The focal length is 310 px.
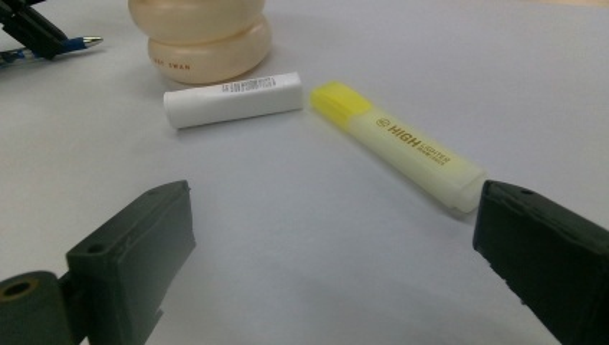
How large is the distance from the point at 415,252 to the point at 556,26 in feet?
0.877

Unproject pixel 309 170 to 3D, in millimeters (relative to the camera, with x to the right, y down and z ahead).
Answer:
(3, -1, 173)

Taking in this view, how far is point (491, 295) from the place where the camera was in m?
0.118

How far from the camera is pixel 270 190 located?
0.541ft

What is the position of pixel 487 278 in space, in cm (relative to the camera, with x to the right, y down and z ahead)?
(7.3, 4.2, 12.3)

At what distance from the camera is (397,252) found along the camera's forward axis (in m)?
0.134

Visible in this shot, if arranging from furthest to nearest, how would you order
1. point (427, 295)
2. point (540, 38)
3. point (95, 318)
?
point (540, 38), point (427, 295), point (95, 318)

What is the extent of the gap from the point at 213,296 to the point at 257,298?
0.061ft

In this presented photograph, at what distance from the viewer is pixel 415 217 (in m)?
0.145

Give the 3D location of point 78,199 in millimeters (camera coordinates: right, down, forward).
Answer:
(-126, 15, 173)

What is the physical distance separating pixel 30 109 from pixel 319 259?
26.5cm

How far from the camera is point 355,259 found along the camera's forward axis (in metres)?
0.133

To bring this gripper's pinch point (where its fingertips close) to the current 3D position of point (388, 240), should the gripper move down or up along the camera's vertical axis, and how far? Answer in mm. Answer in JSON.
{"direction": "down", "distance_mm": 24}

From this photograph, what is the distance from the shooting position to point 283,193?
6.40 inches

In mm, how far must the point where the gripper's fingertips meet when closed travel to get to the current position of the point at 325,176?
57

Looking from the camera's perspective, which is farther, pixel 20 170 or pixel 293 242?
pixel 20 170

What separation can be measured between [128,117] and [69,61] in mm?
148

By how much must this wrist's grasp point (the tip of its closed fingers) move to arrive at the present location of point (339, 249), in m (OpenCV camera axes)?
(0.007, 0.028, 0.025)

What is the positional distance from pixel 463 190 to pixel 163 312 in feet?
0.449

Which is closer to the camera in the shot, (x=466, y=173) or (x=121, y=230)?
(x=121, y=230)

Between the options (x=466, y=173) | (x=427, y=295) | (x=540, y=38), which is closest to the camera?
(x=427, y=295)

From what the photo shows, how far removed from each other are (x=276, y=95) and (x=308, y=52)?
9.3cm

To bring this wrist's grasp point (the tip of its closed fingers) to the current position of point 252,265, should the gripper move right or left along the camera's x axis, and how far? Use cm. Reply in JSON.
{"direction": "left", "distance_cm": 3.1}

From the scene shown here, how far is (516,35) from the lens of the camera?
264 mm

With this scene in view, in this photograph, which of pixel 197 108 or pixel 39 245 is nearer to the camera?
pixel 39 245

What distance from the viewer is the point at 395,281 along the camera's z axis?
4.93 inches

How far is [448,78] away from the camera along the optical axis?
0.226 metres
